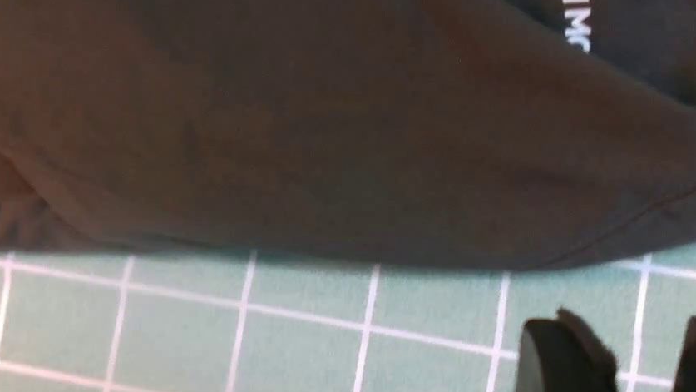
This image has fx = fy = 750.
pixel <145, 167> range from camera:
11.8 inches
distance from pixel <145, 167> to pixel <223, 82>:
1.8 inches
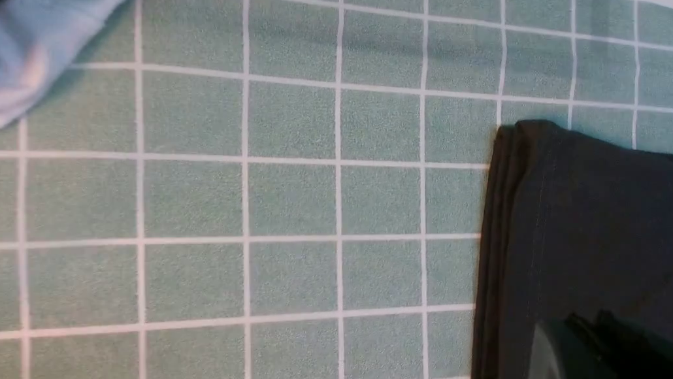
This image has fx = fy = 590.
pixel <626, 314> range from camera:
13.6 inches
distance from pixel <499, 249> to pixel <617, 18>:
6.2 inches
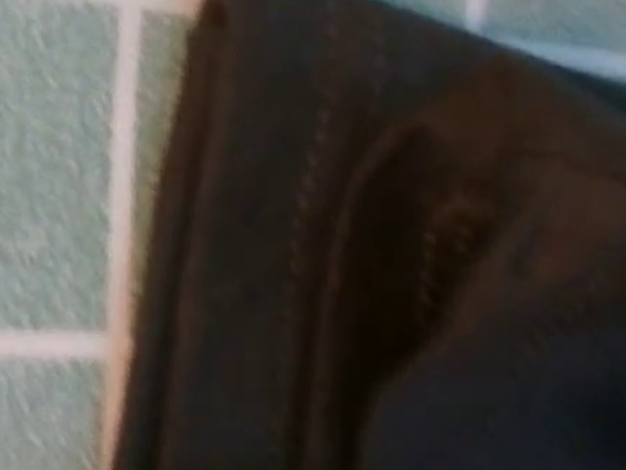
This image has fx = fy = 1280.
pixel <593, 197> range from camera:
6.4 inches
distance from pixel <612, 395> to pixel <229, 289>:
2.1 inches
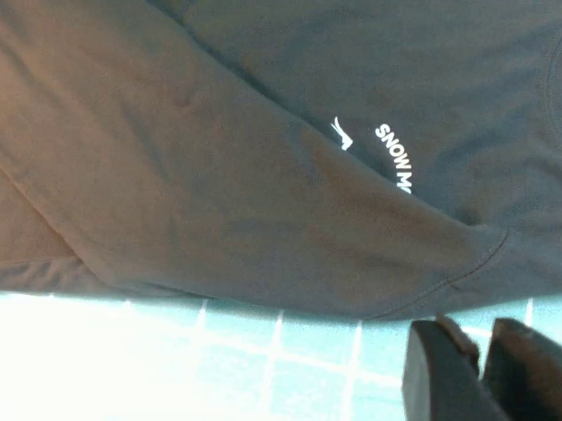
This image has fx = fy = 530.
pixel <163, 107> range from camera:
14.4 inches
distance from pixel <461, 159> to pixel <187, 229>:
7.1 inches
